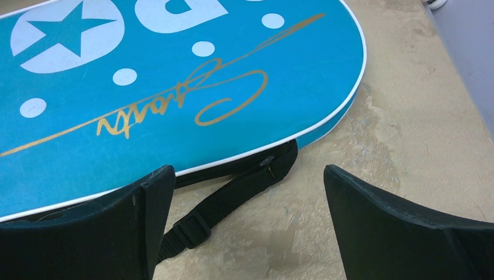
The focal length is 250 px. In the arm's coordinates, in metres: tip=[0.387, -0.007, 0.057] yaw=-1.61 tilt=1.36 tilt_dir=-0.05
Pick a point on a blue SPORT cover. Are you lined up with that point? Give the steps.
Blue SPORT cover: pixel (175, 76)
Where the gripper would land, going straight down: (246, 189)
Error right in the image: about -0.057 m
Error up in the image: about 0.081 m
Image right, in the arm's axes = (cos(yaw), sin(yaw)) = (cos(-1.61), sin(-1.61)) = (-0.039, -0.999)
Image up, in the arm's axes = (-sin(yaw), cos(yaw)) = (0.999, -0.039)
Move = error right * image right + error up * image up = -0.057 * (-0.039, -0.999) + 0.081 * (0.999, -0.039) = (0.083, 0.054) m
Target = tip + move = (0.387, -0.007) + (0.083, 0.054) = (0.470, 0.047) m
Distance to move = sqrt(0.083^2 + 0.054^2) = 0.099 m
Lined up (within 0.02 m)? 0.099 >= 0.02, so no
